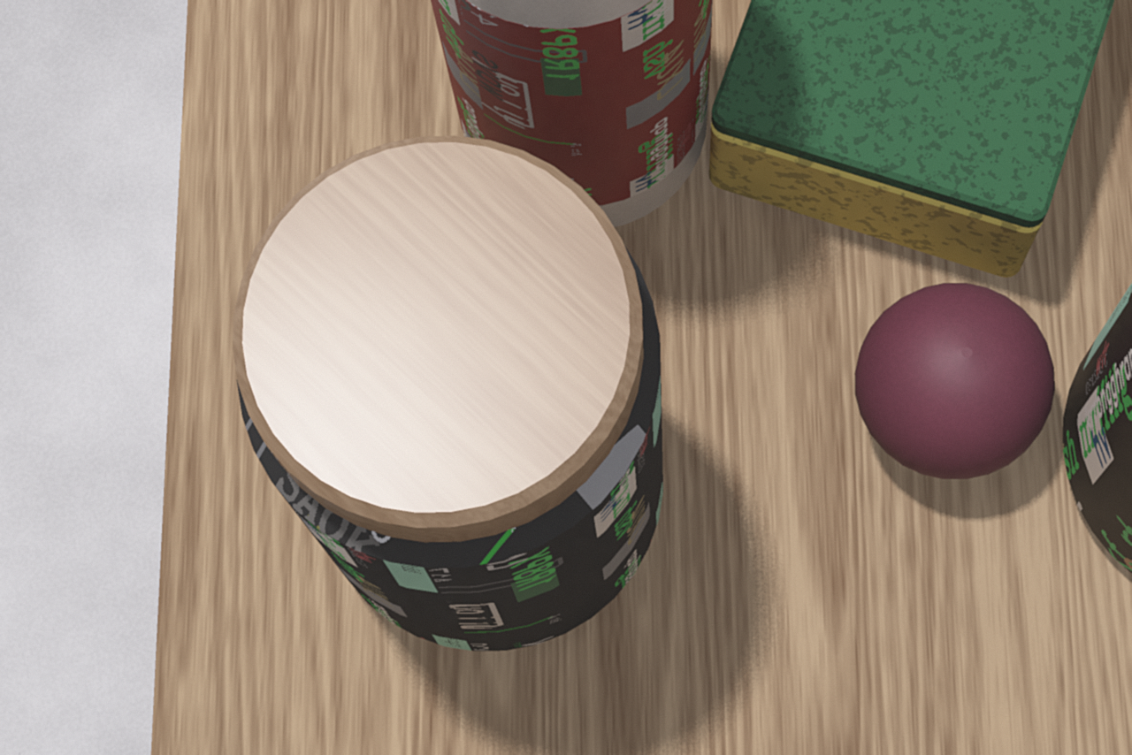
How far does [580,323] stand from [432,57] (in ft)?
0.509

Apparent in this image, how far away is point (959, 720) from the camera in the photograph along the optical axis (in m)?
0.431

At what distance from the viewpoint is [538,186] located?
13.65 inches

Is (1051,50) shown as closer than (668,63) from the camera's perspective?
No

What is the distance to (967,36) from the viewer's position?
0.432 m

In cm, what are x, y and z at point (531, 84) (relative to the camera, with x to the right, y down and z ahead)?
(-0.6, -5.4, 39.2)

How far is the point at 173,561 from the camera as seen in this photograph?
17.65 inches

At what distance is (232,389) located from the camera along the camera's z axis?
458 millimetres

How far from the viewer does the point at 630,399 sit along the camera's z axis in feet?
1.121

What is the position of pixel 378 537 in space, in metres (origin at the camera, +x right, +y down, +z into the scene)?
(-0.031, 0.026, 0.349)

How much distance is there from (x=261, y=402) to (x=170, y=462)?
0.122 m

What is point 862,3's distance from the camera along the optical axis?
1.429ft

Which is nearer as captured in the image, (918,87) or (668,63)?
(668,63)

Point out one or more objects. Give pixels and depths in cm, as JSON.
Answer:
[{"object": "jar", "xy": [457, 388], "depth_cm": 33.8}]

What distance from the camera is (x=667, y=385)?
1.489 ft

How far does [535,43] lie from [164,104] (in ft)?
0.448

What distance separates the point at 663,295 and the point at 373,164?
0.124 m

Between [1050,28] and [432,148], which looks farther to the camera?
[1050,28]
